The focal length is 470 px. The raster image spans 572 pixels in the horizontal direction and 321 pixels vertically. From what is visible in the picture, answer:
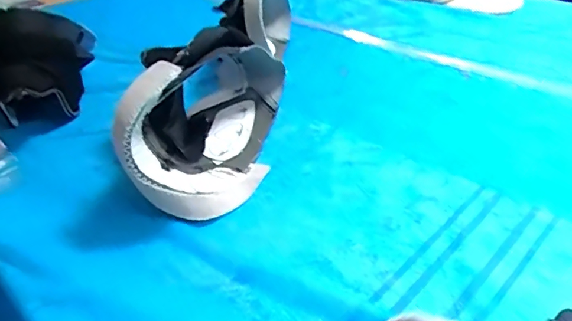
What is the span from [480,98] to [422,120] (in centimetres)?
11.2

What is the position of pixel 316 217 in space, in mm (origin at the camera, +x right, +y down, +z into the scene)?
(31, 59, 483)

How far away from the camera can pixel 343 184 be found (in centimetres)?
52.8

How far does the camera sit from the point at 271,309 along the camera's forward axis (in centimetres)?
38.9

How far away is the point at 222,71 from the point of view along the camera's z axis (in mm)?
688

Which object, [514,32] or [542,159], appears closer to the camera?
[542,159]

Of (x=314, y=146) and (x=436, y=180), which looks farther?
(x=314, y=146)

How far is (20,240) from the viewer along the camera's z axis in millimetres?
480

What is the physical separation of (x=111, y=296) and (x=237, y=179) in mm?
188

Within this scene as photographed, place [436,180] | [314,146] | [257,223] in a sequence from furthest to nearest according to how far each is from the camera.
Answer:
[314,146] > [436,180] > [257,223]

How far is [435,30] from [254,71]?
1.557 feet

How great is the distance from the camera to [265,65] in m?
0.647

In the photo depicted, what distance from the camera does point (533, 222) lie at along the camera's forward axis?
1.516 ft

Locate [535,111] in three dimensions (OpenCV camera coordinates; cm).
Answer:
(33.9, -6.6, 63.8)

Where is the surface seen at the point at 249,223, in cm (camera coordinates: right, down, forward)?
(-3.7, 6.4, 47.7)

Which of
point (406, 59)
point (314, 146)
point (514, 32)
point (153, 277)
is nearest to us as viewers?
point (153, 277)

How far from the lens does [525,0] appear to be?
3.368 ft

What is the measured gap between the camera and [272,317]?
384 mm

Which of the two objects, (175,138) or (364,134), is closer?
(175,138)

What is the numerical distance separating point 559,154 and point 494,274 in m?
0.232

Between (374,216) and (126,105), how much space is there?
0.893 feet

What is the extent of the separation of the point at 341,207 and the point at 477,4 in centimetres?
75.8

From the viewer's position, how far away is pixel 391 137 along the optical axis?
1.970ft
